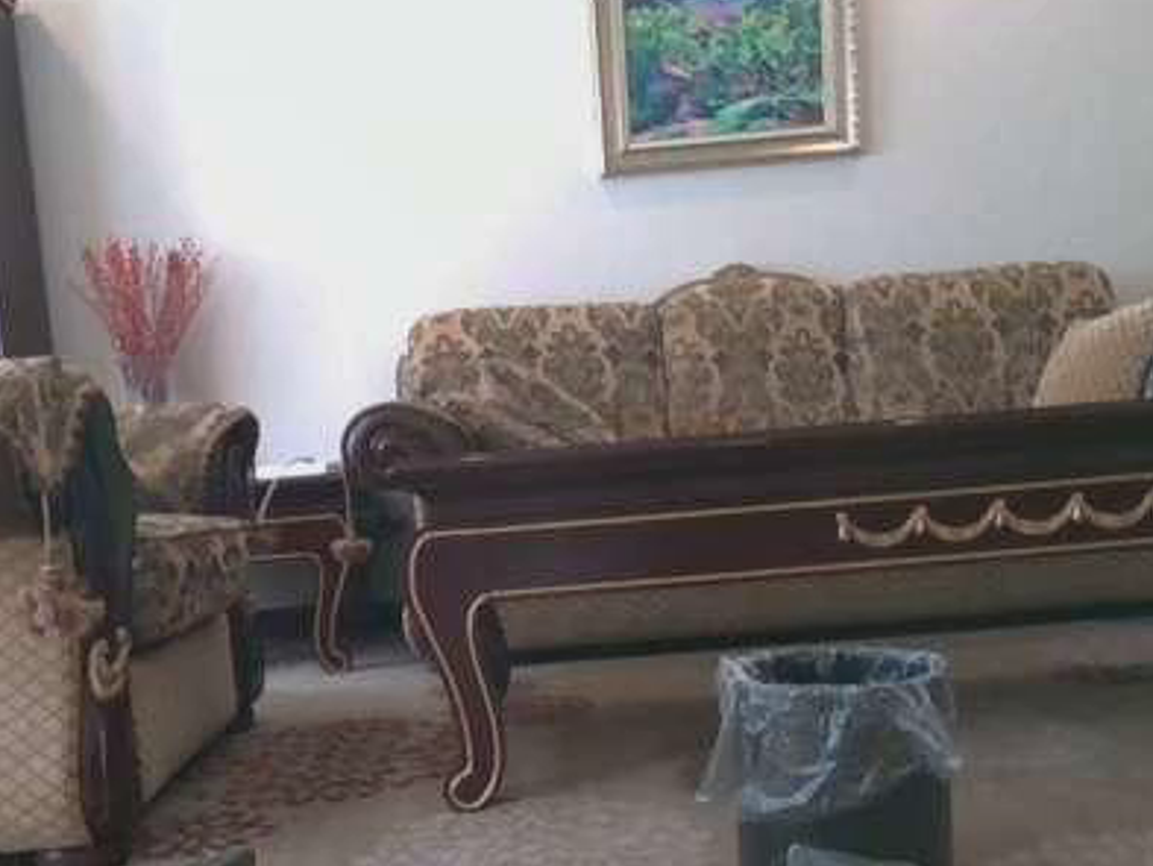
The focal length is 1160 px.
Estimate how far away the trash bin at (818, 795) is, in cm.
108.1
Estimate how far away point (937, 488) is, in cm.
160.7
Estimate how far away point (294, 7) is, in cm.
353.7
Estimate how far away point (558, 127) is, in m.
3.56
